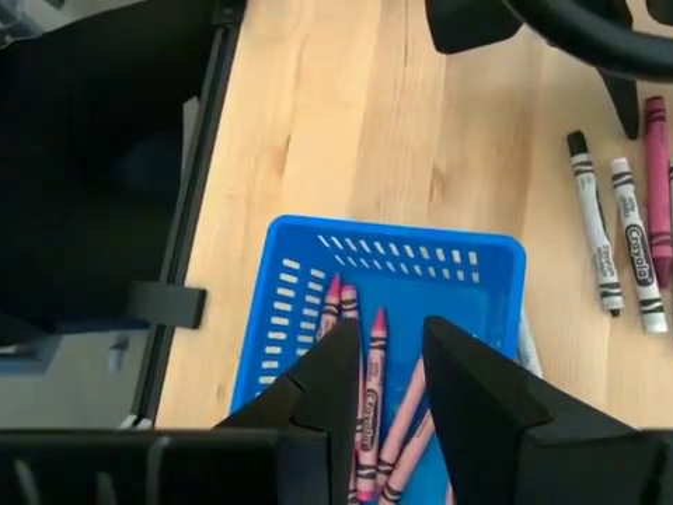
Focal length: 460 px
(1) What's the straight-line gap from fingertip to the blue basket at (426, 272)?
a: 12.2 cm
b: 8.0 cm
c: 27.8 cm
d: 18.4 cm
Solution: a
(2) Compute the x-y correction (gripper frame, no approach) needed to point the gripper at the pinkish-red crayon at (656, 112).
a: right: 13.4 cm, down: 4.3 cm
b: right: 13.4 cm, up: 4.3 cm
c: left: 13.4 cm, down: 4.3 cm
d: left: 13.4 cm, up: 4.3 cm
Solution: b
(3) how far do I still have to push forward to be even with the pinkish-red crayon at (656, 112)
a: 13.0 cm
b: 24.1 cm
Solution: a
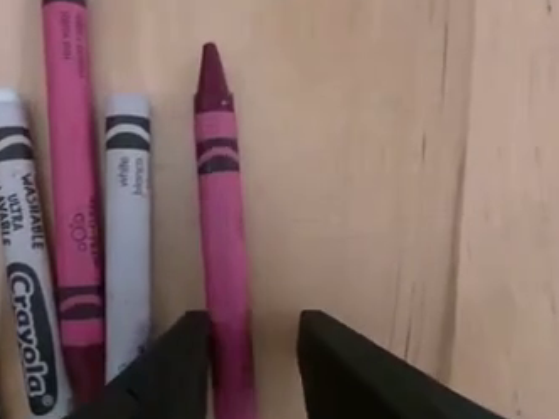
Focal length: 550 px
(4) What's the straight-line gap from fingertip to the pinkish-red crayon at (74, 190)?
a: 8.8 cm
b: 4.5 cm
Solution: b
